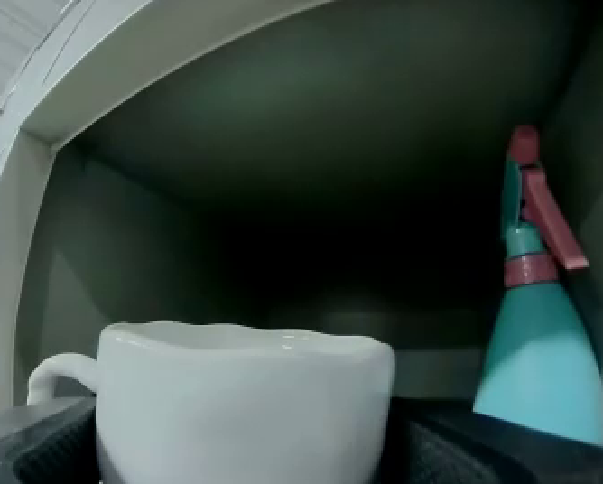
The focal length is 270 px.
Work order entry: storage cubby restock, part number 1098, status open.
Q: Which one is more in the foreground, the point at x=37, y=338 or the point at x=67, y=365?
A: the point at x=67, y=365
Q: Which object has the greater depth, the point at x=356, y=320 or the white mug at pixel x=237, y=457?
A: the point at x=356, y=320
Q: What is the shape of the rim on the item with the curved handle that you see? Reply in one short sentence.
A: The rim is wavy and uneven.
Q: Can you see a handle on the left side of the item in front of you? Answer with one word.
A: Yes
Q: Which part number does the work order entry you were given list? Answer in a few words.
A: Part number 1098
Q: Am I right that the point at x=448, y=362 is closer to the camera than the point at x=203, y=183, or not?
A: no
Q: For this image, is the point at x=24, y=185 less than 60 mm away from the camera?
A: no
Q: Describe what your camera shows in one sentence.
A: A white mug is close to the camera between dark gripper parts, with a teal and reddish-pink spray bottle to the right, in front of a dark, box-like compartment with a pale frame.
